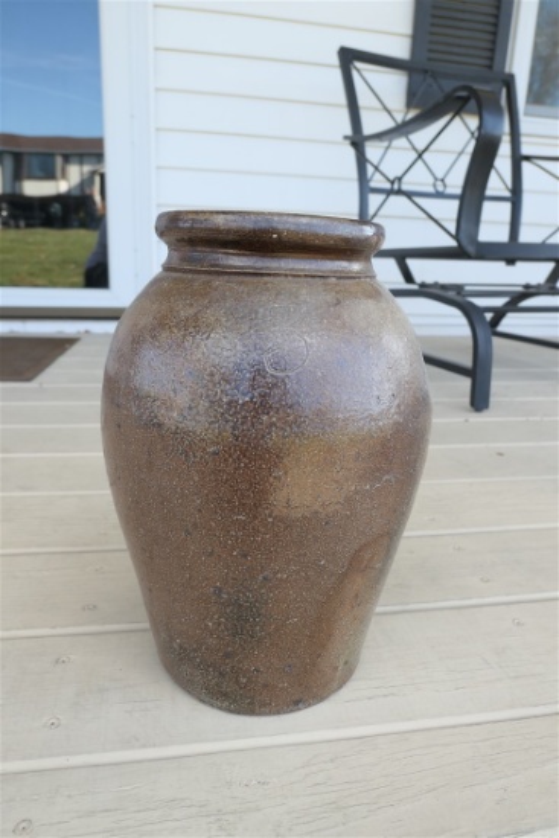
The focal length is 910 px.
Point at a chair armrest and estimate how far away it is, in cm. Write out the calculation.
Pixel: (477, 157)
Edge pixels: (444, 96), (474, 252)
Apparent span = sqrt((474 - 444)^2 + (252 - 96)^2) = 159 px
True span: about 35.8 cm
Distance from the camera = focal length * true span / apparent span = 910 * 35.8 / 159 = 204.9 cm
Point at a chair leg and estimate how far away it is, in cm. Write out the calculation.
Pixel: (477, 343)
Edge pixels: (430, 288), (488, 406)
Apparent span = sqrt((488 - 430)^2 + (406 - 288)^2) = 131 px
True span: about 30.4 cm
Distance from the camera = focal length * true span / apparent span = 910 * 30.4 / 131 = 211.2 cm
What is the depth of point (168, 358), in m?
1.095
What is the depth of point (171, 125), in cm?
265.2
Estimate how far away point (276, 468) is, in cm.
108.5
